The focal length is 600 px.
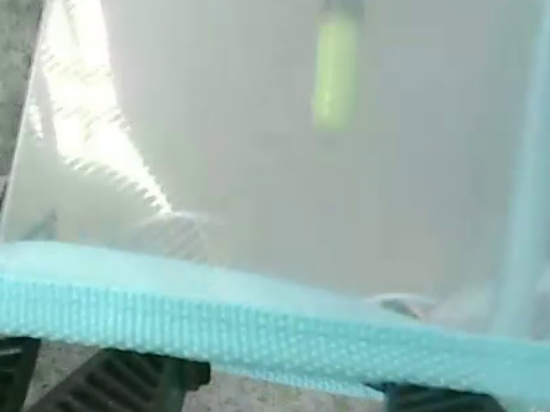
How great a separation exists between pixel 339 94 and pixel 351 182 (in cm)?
2.5

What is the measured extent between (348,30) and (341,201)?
4.8cm

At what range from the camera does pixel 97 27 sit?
6.63 inches

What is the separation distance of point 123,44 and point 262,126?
45 millimetres

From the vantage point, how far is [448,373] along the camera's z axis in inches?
3.53

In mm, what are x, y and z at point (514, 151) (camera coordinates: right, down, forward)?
(68, -15, 174)

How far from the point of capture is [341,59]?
172mm

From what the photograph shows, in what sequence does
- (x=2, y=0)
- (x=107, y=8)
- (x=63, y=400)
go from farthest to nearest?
(x=2, y=0)
(x=107, y=8)
(x=63, y=400)

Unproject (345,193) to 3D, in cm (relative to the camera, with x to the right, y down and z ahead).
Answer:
(2.0, -0.4, 17.3)

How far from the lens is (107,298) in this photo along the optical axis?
9.0 cm

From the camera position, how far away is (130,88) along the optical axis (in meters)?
0.166

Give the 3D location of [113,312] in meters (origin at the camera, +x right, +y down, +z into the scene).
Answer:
(-0.024, 0.016, 0.090)

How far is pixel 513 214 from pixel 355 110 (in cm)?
5.4

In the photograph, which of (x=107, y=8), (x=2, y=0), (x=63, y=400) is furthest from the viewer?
(x=2, y=0)

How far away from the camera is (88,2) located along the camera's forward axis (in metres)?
0.170

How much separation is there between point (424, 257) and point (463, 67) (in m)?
0.055

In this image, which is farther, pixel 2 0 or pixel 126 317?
pixel 2 0

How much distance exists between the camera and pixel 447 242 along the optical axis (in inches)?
6.86

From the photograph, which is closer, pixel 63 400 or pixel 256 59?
pixel 63 400

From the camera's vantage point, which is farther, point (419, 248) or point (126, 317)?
point (419, 248)

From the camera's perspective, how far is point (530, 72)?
17.5 centimetres

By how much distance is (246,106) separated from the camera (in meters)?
0.170

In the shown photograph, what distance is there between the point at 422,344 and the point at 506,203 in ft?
0.318
